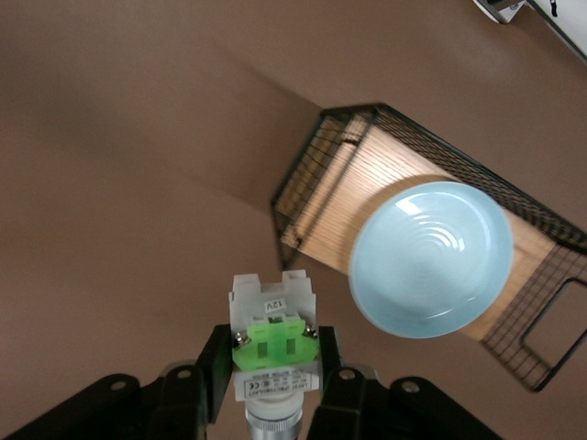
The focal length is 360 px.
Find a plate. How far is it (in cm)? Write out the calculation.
Pixel: (433, 256)
Edges: (370, 320), (492, 198)
Span in the image = sqrt((492 - 370)^2 + (320 - 198)^2) = 173 px
Actual span ≈ 18.5 cm
Distance from the camera = focal length * actual span / span in the image = 360 * 18.5 / 173 = 38.5 cm
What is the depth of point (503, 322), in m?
0.446
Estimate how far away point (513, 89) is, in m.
0.517
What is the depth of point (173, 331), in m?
0.579
